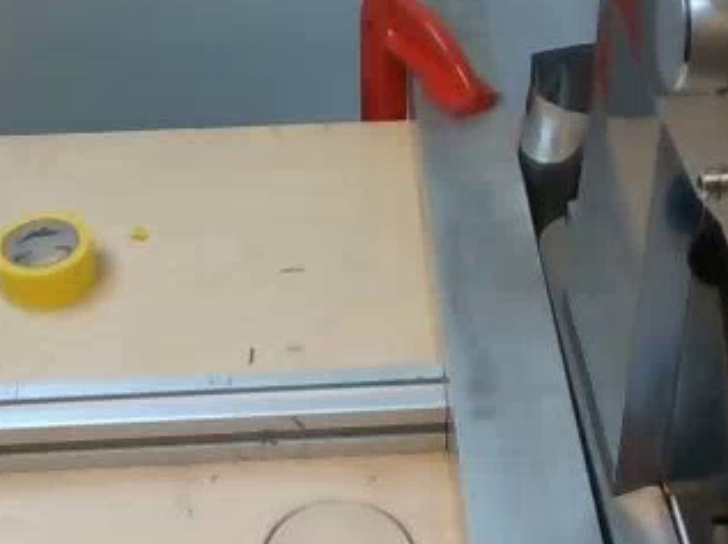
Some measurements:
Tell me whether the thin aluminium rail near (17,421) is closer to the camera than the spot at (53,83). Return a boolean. true
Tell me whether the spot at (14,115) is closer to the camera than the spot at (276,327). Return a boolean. false
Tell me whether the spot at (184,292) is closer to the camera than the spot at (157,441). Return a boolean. false
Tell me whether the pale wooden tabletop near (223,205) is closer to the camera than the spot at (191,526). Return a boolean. false
